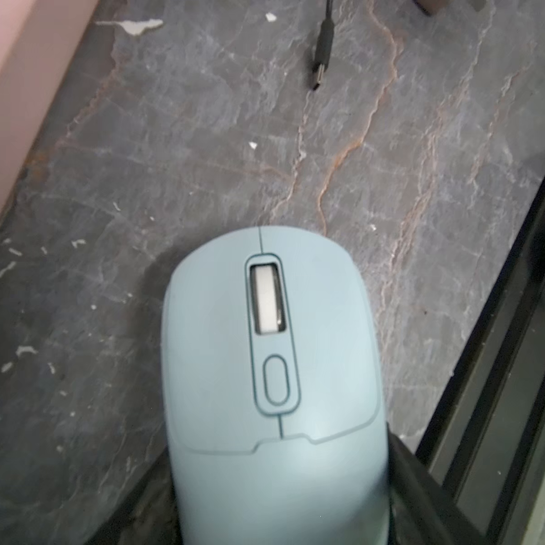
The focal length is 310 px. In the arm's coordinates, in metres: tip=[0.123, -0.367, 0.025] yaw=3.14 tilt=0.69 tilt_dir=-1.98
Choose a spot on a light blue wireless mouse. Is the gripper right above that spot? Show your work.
Light blue wireless mouse: at (270, 376)
Going straight down, the gripper lands at: (268, 428)
Error right in the image ≈ -0.012 m
Error up in the image ≈ 0.024 m
Image right, in the arm's axes = (cos(yaw), sin(yaw)) = (cos(3.14), sin(3.14)) = (-1.000, 0.002)
Image up, in the arm's axes = (-sin(yaw), cos(yaw)) = (-0.002, -1.000)
Move = error right × image right + error up × image up = -0.012 × (-1.000, 0.002) + 0.024 × (-0.002, -1.000) = (0.012, -0.024) m
Goal = tip + move = (0.123, -0.367) + (0.012, -0.024) = (0.135, -0.391) m
Distance to move = √(0.012² + (-0.024)²) = 0.027 m
Lined up (within 0.02 m)? 0.027 ≥ 0.02, so no
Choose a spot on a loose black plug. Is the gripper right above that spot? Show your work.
Loose black plug: at (322, 66)
Going straight down, the gripper lands at: (268, 428)
Error right in the image ≈ 0.023 m
Error up in the image ≈ 0.142 m
Image right, in the arm's axes = (cos(yaw), sin(yaw)) = (cos(3.14), sin(3.14)) = (-1.000, 0.002)
Image up, in the arm's axes = (-sin(yaw), cos(yaw)) = (-0.002, -1.000)
Move = error right × image right + error up × image up = 0.023 × (-1.000, 0.002) + 0.142 × (-0.002, -1.000) = (-0.023, -0.142) m
Goal = tip + move = (0.123, -0.367) + (-0.023, -0.142) = (0.100, -0.509) m
Distance to move = √((-0.023)² + (-0.142)²) = 0.144 m
Lined up (within 0.02 m)? 0.144 ≥ 0.02, so no
